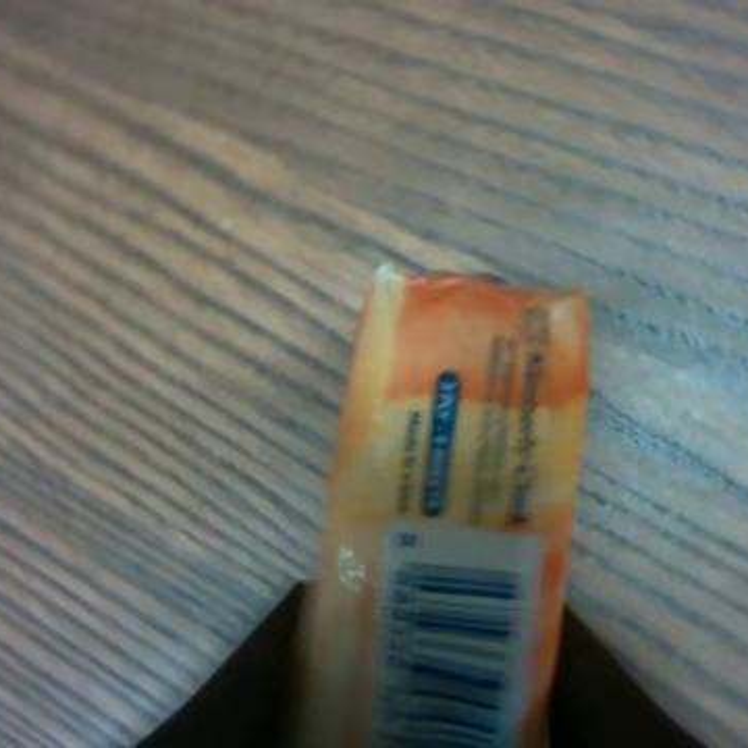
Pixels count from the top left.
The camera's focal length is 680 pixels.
> Looking at this frame, how far are the fingertips from the orange packet at (435, 595)? (in inches) No need to be exact.
1 in
